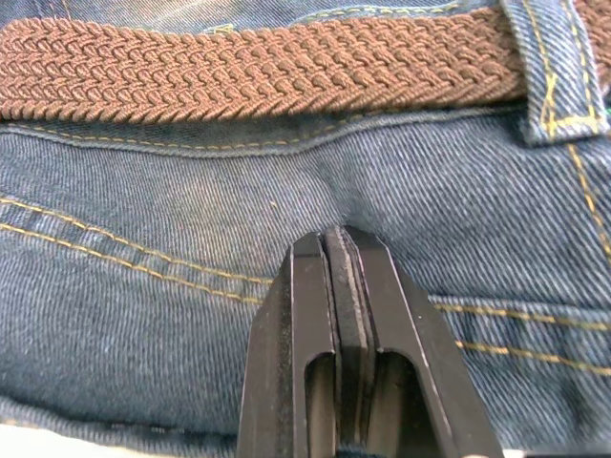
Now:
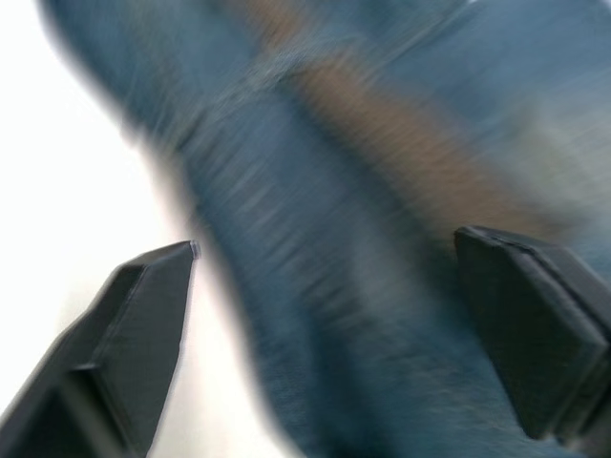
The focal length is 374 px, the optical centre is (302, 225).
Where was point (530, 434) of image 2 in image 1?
on the gripper
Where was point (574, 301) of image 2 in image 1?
on the gripper
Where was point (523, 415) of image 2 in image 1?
on the gripper
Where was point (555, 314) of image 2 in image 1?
on the gripper
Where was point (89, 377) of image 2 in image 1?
on the gripper
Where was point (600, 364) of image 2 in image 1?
on the gripper
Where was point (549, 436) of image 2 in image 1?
on the gripper
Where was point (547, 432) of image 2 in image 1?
on the gripper
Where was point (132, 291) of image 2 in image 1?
on the gripper
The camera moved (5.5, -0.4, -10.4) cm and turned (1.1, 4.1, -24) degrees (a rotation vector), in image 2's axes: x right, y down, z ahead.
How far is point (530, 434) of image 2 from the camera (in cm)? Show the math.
Same point in image 1: it moves with the camera, so can't triangulate
Estimated depth ≈ 7.0 cm
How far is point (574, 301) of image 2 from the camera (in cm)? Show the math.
Same point in image 1: it moves with the camera, so can't triangulate
Estimated depth ≈ 6.0 cm
